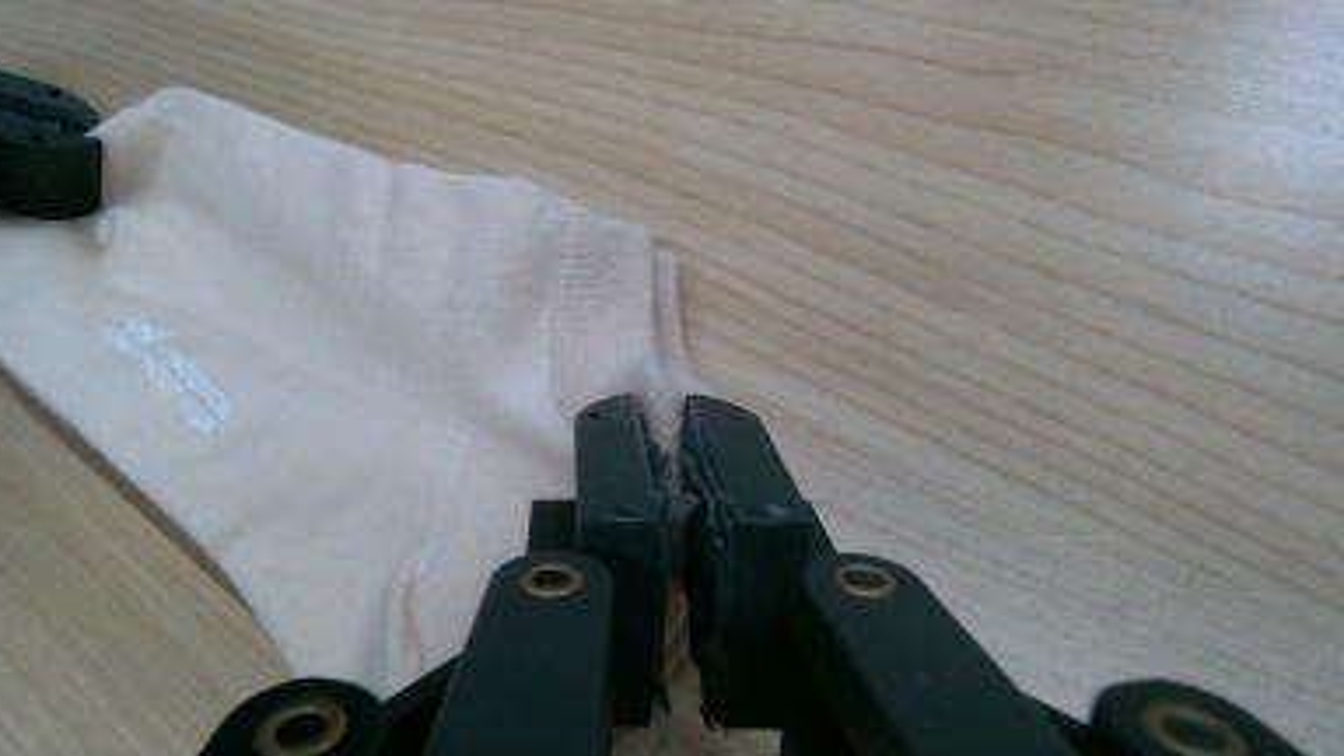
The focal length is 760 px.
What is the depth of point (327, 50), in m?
0.212
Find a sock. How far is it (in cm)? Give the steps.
Pixel: (316, 421)
Opposite edges: (148, 499), (478, 175)
Apparent span = sqrt((478 - 148)**2 + (499 - 175)**2) = 462 px
True span ~ 9.0 cm
Depth = focal length * true span / apparent span = 760 * 9.0 / 462 = 14.8 cm
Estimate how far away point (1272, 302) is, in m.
0.118
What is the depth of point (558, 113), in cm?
17.7
